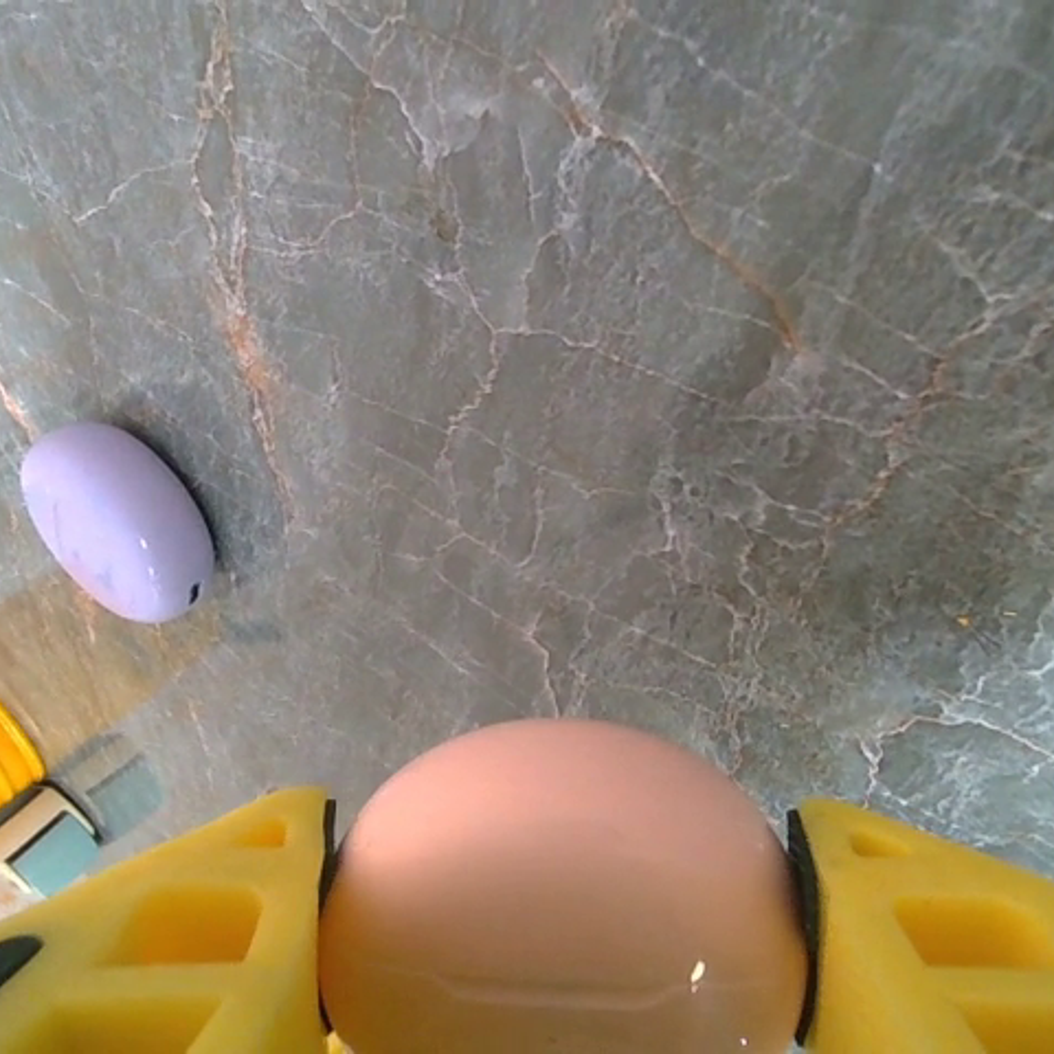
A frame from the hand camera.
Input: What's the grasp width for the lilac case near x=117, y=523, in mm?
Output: about 48 mm
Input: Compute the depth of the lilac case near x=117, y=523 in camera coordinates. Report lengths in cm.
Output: about 17.8 cm
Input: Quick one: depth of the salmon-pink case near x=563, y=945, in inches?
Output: about 2.9 in
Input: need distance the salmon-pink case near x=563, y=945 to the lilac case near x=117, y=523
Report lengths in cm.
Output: about 14.6 cm
